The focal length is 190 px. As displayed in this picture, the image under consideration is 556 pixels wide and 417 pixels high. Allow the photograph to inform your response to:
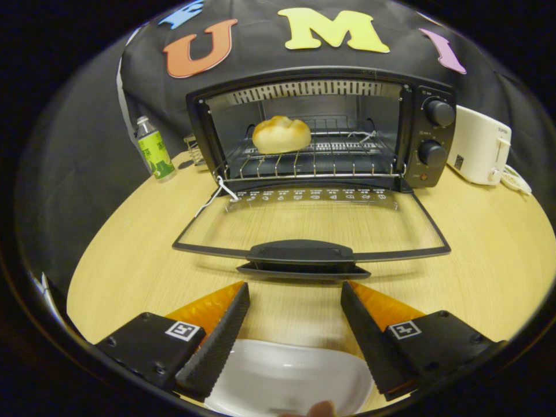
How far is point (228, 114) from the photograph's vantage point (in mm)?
249

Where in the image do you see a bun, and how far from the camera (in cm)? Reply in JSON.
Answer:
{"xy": [281, 134], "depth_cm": 21.9}

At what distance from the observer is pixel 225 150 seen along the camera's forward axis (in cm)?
25.5

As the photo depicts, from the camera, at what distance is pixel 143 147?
35.2 cm

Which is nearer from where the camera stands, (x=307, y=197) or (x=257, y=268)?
(x=257, y=268)

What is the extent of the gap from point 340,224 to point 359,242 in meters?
0.037

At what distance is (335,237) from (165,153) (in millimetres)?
450

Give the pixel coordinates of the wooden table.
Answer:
[476, 254]

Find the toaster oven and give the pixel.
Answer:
[319, 130]

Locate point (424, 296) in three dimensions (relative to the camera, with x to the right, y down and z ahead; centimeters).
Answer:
(13.0, 9.0, 11.4)

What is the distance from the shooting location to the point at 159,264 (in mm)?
214

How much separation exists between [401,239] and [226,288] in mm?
184

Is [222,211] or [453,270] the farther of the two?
[222,211]

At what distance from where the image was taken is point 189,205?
0.316m

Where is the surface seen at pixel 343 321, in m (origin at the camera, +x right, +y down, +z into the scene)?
(0.051, 0.105, 0.121)

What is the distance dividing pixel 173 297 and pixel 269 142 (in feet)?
0.792

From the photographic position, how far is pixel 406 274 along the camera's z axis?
13.9 centimetres

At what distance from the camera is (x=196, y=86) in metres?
0.481

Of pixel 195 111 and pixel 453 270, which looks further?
pixel 195 111

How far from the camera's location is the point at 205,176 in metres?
0.402
